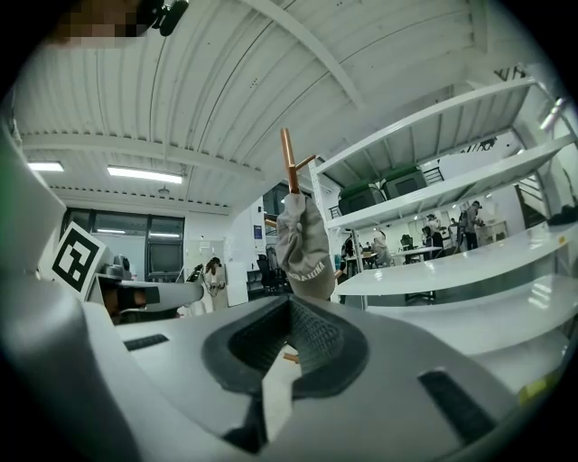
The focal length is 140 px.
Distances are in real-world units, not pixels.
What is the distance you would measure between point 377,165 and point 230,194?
2924mm

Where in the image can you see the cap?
[304,244]

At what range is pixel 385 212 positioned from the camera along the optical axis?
653 mm

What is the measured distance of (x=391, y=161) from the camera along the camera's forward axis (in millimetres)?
870

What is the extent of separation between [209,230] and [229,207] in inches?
33.78

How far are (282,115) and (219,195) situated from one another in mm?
2293

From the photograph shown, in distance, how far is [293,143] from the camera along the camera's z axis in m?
1.85

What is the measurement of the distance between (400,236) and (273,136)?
18.122 ft

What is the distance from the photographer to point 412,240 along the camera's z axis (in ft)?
13.34

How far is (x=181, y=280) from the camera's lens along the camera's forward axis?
2.60 metres

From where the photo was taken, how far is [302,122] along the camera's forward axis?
1.48 m

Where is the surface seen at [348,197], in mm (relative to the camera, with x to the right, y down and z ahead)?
(402, -230, 889)

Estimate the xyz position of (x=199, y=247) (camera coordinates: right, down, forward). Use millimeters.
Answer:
(-1964, 377, 2616)

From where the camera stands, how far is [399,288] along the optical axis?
0.52 m

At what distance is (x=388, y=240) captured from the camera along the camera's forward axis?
471.0 cm

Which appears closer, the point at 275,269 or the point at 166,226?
the point at 166,226

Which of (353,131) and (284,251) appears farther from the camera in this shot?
(353,131)

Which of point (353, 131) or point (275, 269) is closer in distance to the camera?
point (353, 131)
